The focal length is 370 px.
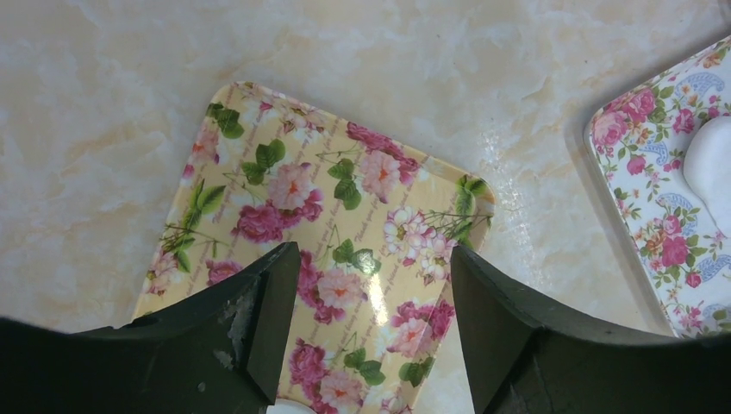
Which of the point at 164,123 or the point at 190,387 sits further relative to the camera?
the point at 164,123

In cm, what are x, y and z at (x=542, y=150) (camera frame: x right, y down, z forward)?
(13.2, -4.4, 28.6)

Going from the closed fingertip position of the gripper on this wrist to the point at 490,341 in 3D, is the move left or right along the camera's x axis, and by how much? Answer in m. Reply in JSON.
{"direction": "right", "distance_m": 0.031}

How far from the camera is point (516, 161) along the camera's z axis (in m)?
0.28

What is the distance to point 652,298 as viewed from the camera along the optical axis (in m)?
0.31

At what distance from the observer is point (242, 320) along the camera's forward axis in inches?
3.45

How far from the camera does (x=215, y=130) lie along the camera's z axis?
0.846 feet

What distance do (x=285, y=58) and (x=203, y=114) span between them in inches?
2.79

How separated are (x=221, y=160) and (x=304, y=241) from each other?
0.271 ft

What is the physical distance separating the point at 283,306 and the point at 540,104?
0.25m

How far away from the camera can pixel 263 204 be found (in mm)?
269

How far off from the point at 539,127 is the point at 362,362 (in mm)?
226

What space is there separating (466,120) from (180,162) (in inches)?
8.29

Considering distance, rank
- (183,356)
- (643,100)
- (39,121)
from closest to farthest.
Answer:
(183,356) → (39,121) → (643,100)

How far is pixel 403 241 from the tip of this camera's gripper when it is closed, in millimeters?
132

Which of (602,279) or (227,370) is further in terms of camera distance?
(602,279)

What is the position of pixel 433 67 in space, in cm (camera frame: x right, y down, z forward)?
(4.5, -10.2, 27.3)

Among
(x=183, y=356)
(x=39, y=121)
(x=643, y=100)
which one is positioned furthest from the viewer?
(x=643, y=100)

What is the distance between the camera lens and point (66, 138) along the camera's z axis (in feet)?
0.84

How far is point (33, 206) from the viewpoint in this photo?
0.847ft

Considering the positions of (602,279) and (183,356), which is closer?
(183,356)

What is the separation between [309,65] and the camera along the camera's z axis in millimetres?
265

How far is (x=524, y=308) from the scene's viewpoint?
85 millimetres

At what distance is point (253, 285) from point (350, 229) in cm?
17.8

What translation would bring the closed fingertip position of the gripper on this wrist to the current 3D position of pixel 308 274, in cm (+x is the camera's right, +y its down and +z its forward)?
(-4.7, 3.1, 12.6)

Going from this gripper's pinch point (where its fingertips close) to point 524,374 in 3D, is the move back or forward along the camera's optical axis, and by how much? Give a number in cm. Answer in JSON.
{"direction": "back", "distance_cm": 7.3}

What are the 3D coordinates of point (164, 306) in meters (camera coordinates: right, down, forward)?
(-0.151, 0.072, 0.269)
